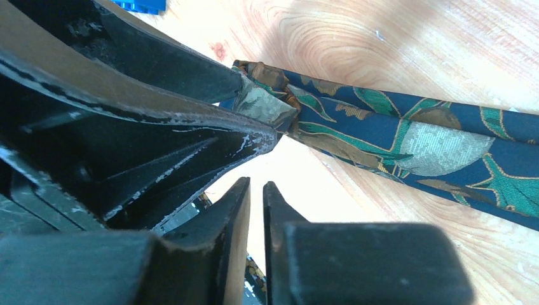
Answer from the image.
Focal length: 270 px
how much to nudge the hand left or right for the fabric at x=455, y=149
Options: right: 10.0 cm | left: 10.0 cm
right: 10.0 cm

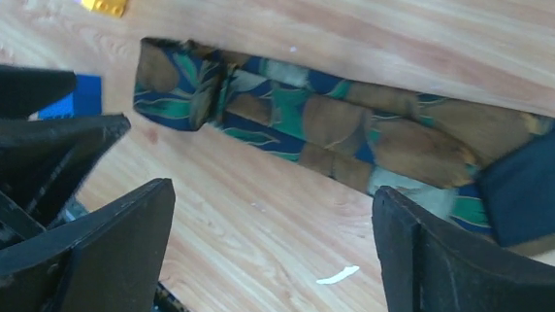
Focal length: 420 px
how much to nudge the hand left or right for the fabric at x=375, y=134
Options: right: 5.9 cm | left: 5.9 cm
right: 5.9 cm

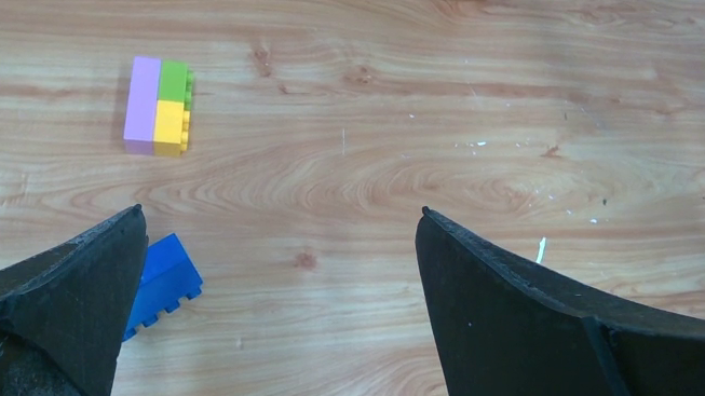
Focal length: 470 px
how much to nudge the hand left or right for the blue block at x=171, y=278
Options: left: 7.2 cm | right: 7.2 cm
left: 7.2 cm

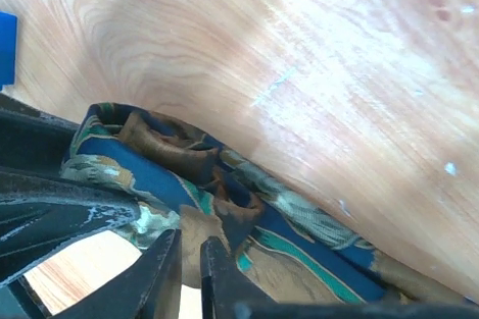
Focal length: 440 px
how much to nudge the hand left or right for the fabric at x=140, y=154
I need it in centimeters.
Left: 1.8 cm.

